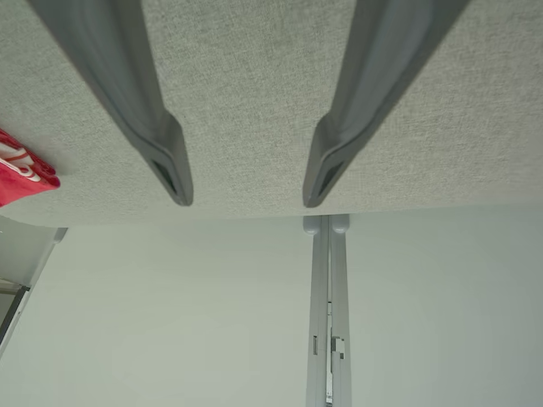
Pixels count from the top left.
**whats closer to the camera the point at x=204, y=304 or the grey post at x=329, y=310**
The grey post at x=329, y=310

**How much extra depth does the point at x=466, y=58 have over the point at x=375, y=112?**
0.091 meters

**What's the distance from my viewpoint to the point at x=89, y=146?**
0.256 meters

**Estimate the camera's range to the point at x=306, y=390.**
0.503 meters

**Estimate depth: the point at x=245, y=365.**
0.556 meters

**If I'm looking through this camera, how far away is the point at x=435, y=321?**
0.503 meters

